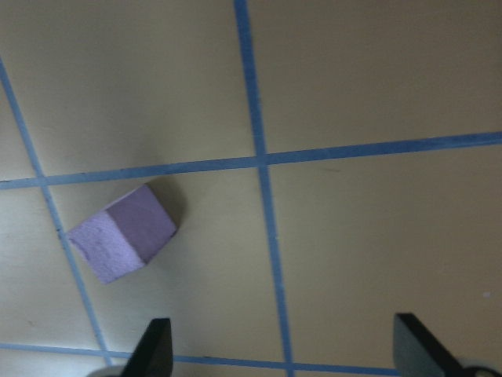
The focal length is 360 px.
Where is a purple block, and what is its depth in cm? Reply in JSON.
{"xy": [121, 237], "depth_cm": 29.6}
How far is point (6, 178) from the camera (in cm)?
38.4
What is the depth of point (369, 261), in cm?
32.9
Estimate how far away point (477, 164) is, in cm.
27.8
